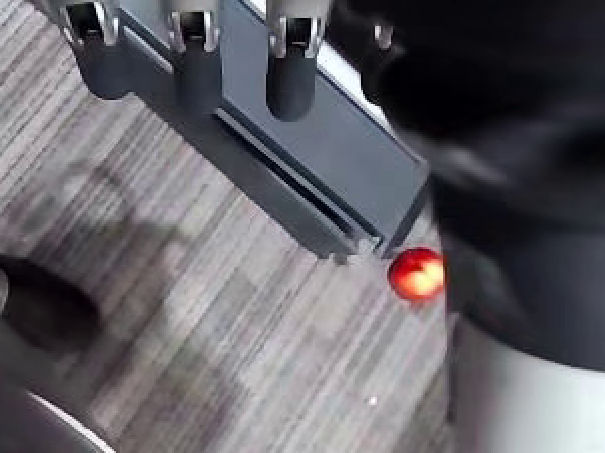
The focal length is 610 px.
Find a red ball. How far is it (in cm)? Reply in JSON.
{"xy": [413, 275], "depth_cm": 63.5}
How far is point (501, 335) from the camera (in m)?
0.083
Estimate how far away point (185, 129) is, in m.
0.580
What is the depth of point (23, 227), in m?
0.564
